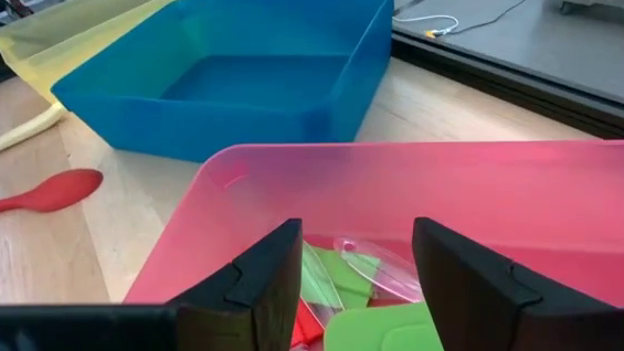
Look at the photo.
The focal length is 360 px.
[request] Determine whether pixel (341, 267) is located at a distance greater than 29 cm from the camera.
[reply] No
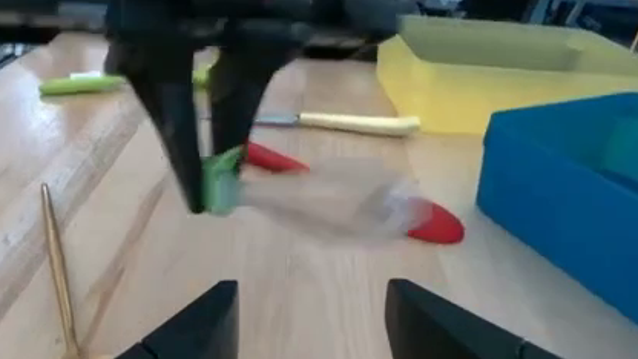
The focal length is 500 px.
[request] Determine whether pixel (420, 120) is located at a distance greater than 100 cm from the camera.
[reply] No
